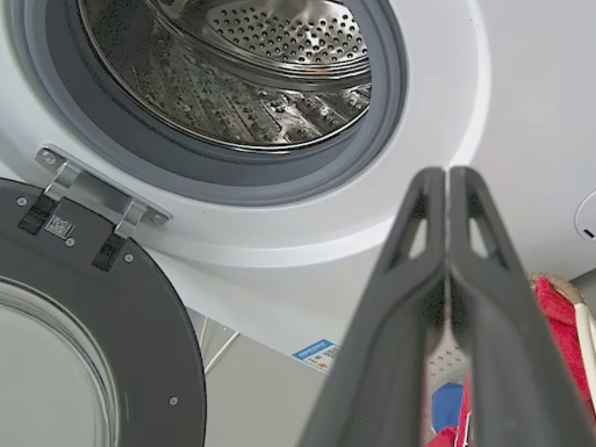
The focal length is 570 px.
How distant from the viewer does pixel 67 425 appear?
605 mm

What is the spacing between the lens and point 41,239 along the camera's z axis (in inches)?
24.38

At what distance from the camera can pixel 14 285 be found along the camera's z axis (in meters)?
0.595

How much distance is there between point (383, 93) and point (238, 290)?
34.1cm

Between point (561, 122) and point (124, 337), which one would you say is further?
point (124, 337)

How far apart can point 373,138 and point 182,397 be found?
0.332 m

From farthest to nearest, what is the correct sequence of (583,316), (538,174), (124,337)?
(124,337) → (538,174) → (583,316)

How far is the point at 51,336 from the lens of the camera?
60.3 centimetres

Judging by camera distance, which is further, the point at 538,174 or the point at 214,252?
the point at 214,252

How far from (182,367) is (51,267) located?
0.533ft

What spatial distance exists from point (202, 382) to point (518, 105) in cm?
44.3

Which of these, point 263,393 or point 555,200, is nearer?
point 555,200

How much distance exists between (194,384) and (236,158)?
245 mm

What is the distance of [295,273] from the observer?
703 millimetres

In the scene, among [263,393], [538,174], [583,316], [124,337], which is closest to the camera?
[583,316]

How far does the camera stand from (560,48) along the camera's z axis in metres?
0.424

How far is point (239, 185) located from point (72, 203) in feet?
0.529

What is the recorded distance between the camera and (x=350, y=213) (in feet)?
2.083

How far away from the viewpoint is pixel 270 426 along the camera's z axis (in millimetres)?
1095

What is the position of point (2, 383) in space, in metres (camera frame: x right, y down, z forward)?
(-0.248, 0.135, 0.582)

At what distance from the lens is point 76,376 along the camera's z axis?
0.612 m

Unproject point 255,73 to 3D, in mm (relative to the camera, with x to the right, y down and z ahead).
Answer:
(-70, -243, 948)

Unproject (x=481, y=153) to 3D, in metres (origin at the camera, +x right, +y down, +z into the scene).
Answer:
(0.169, -0.065, 0.519)
